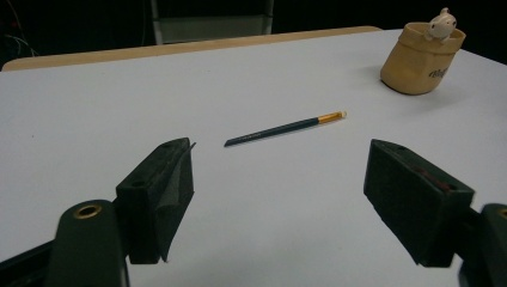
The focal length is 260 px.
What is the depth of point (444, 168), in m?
0.253
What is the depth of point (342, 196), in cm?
21.4
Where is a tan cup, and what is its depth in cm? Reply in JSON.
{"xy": [420, 59], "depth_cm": 33.2}
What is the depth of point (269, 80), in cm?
36.4
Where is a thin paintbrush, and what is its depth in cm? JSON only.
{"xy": [324, 118], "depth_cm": 29.0}
